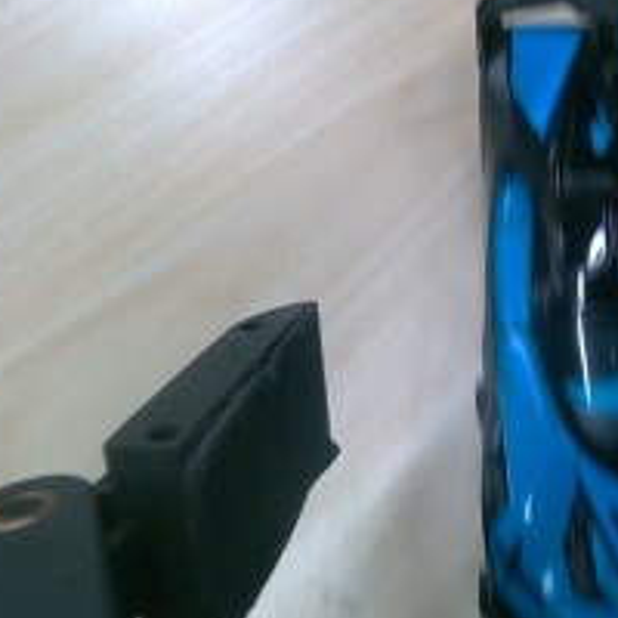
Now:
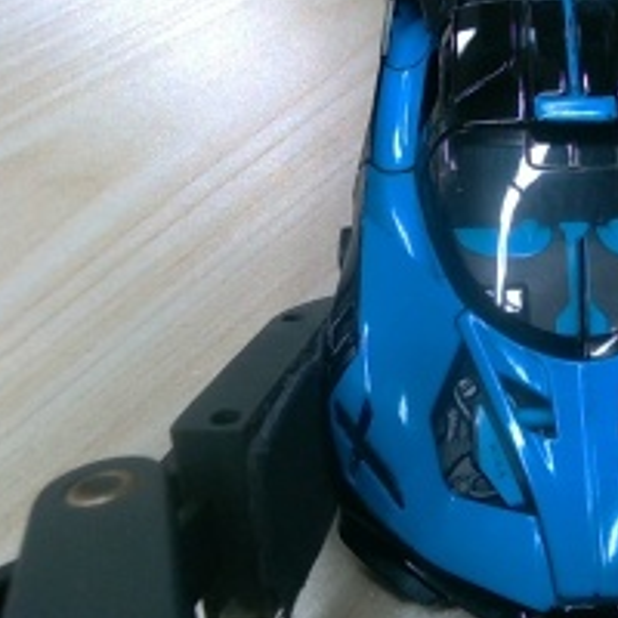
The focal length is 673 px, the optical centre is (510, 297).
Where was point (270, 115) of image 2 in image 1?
[379, 232]
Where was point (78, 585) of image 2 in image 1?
on the gripper
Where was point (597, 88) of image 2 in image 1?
out of view
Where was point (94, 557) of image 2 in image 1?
on the gripper
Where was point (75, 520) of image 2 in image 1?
on the gripper
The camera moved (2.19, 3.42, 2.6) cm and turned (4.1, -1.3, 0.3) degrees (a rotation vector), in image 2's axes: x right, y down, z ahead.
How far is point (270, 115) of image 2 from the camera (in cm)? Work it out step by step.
Match in image 1: (379, 232)
Lens distortion: small
Without the rotation = (379, 232) rotated by (-4.1, 1.3, -0.3) degrees = (395, 281)
Disparity in y = 281 − 115 = 166 px
Pixels from centre = 281 − 297 = -16 px
Depth = (focal length × move down − pixels from centre × move ahead) ÷ disparity = (673 × 3.42 − (-16) × 2.6) ÷ 166 = (2301.66 − (-41.6)) ÷ 166 = 2343.26 ÷ 166 = 14.1 cm
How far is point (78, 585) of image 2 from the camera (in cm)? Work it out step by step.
Match in image 1: it moves with the camera, so can't triangulate
Depth ≈ 5.0 cm
